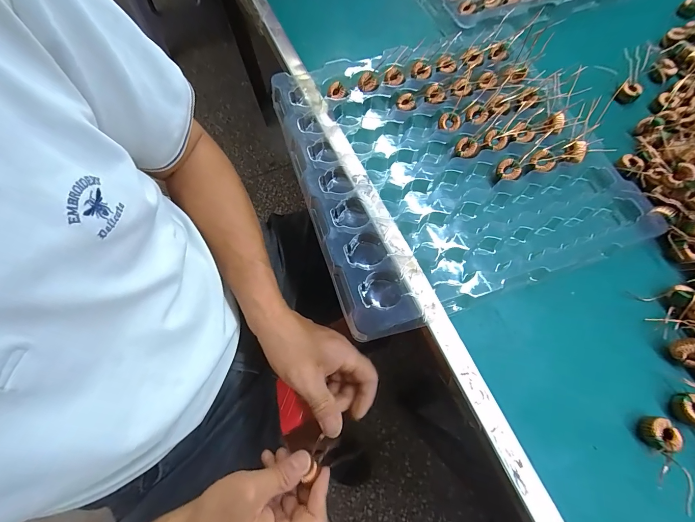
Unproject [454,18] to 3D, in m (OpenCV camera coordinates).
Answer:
(0.131, -0.296, 0.373)

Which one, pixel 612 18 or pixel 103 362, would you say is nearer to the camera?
pixel 103 362

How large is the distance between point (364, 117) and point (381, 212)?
113 millimetres

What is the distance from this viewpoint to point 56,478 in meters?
0.196

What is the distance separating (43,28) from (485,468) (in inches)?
41.55

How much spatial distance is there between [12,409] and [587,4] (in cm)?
68.4

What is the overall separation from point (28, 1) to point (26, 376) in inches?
7.91

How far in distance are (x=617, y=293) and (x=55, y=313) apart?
16.28 inches

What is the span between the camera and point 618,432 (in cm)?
22.9

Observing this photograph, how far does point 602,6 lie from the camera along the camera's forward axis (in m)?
0.401

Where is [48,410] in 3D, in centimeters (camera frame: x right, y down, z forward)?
(-18.0, 9.0, 18.5)

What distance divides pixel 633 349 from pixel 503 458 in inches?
5.69

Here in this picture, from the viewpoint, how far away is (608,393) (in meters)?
0.242

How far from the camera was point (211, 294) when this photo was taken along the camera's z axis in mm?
311

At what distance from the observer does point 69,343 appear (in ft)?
0.627

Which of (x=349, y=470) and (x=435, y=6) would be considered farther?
(x=349, y=470)

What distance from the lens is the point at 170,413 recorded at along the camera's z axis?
10.30 inches

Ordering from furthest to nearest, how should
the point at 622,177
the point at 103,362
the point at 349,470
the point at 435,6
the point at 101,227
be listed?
the point at 349,470 → the point at 435,6 → the point at 622,177 → the point at 103,362 → the point at 101,227

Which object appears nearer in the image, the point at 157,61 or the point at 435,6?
the point at 157,61

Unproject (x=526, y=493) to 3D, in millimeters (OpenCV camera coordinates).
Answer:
(122, 159, 209)

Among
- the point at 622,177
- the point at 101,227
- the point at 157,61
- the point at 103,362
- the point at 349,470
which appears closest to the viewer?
the point at 101,227

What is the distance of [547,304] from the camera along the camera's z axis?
0.263 meters

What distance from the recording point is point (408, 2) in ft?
1.363
